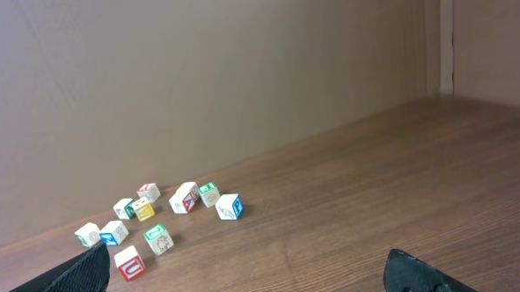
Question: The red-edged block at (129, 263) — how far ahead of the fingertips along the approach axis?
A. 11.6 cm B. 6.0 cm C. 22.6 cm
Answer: C

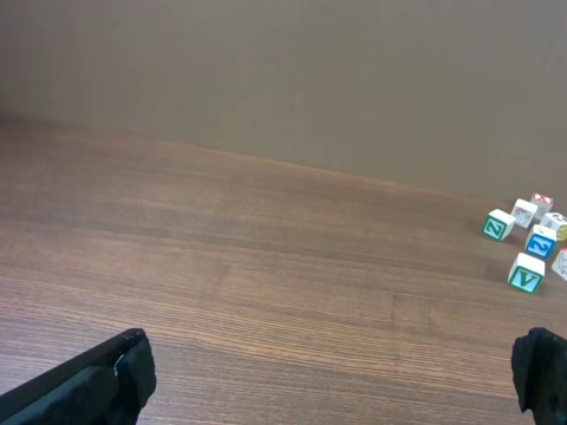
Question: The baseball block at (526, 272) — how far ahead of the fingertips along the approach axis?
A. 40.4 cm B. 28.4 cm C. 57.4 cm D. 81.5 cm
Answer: B

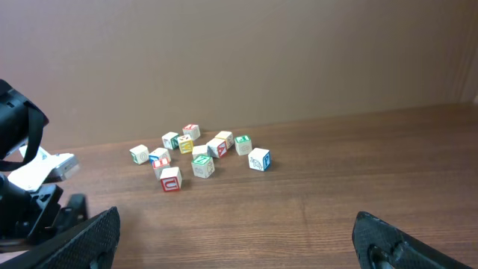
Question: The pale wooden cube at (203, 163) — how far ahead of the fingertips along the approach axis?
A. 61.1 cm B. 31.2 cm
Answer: B

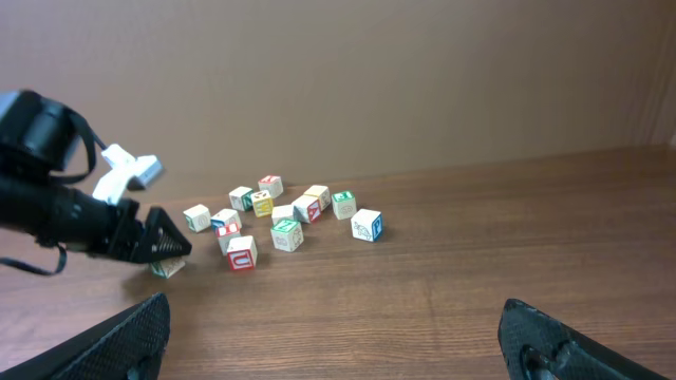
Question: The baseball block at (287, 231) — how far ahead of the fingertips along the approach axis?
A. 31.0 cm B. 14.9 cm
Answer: A

